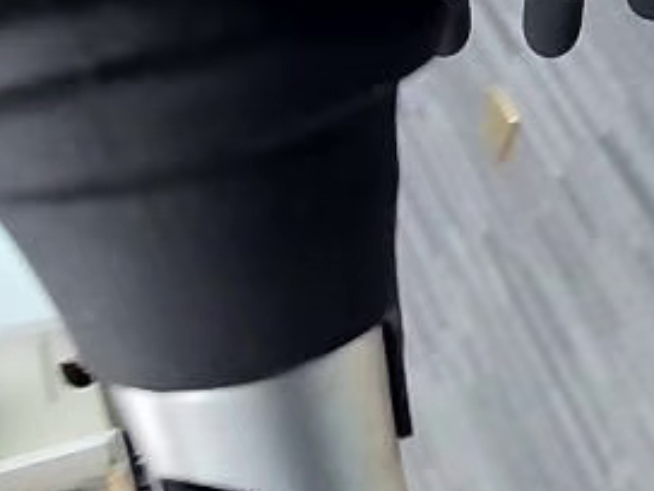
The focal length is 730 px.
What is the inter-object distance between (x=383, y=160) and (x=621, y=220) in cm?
110.4

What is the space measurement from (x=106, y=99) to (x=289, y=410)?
1.09 inches

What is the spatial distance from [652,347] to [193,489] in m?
1.126

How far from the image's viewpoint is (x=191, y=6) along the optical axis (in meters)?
0.047

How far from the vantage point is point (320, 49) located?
0.167 ft

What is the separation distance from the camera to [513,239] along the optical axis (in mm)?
1368

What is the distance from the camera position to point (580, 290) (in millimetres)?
1204

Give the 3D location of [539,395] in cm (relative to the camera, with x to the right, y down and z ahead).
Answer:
(41.0, 29.4, 138.8)

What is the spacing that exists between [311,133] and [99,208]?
0.015 metres

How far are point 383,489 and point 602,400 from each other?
124.6 centimetres

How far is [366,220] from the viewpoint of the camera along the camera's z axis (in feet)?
0.194

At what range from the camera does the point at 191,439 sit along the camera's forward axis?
2.44 inches

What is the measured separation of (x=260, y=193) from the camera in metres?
0.053

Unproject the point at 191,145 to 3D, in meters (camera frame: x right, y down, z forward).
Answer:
(-0.009, -0.007, 0.050)

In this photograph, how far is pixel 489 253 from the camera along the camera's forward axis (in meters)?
1.459

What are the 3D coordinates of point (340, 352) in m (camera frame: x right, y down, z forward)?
(0.001, 0.009, 0.061)

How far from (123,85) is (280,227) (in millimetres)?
14

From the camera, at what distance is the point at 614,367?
3.795 ft
